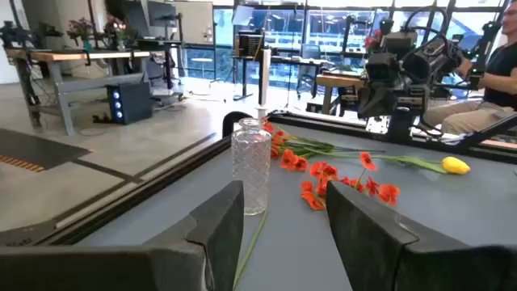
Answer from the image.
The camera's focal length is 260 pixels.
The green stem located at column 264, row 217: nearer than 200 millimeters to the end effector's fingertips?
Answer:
No.
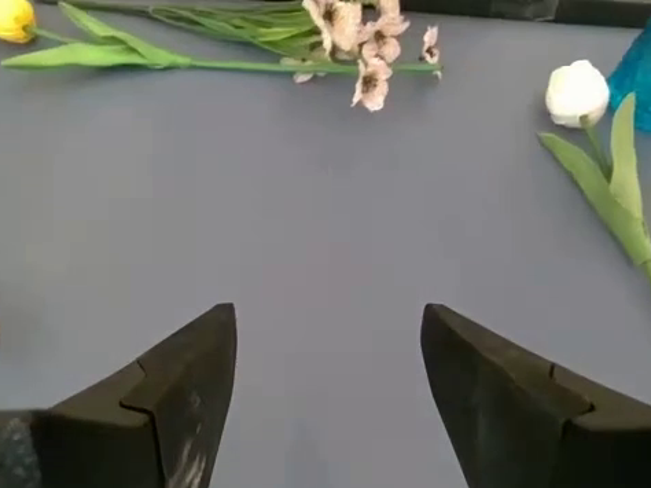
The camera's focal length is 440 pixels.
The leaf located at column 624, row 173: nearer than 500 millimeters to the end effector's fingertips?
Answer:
Yes.
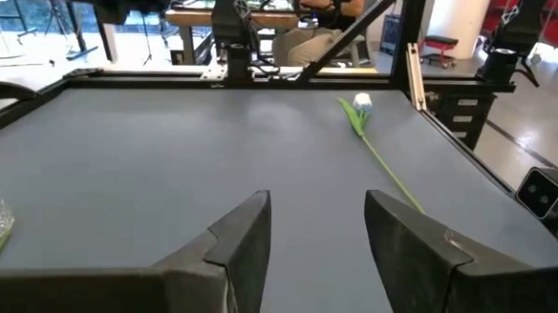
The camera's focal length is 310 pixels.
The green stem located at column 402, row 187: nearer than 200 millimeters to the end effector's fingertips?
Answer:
No.
